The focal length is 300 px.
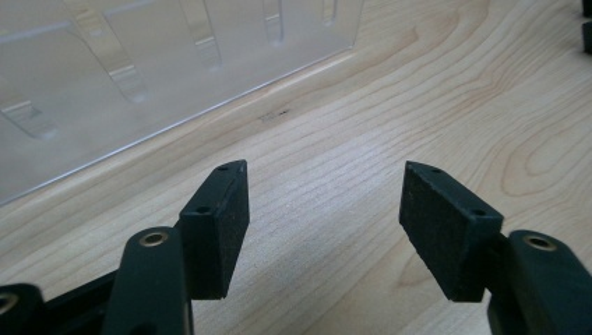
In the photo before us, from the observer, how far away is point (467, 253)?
74 mm

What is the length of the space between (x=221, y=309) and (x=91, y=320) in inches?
4.69

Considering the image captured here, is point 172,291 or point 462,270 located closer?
point 172,291

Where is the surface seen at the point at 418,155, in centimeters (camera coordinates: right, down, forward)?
(9.5, -0.9, 23.5)

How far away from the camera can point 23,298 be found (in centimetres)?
5.6

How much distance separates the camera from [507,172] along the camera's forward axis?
228 millimetres

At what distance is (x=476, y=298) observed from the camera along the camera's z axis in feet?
0.25

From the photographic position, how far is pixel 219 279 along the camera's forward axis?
0.256ft

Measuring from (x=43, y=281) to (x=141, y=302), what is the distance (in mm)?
176

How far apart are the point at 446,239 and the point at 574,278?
0.089 ft

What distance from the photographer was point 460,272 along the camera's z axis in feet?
0.25

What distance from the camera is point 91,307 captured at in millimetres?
65

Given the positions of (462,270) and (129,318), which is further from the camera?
(462,270)

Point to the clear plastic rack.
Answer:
[141, 77]

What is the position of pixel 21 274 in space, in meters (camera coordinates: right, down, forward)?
(-0.160, 0.062, 0.176)

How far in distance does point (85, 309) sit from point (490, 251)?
0.306 ft

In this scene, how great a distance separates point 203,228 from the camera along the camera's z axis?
7.4 centimetres
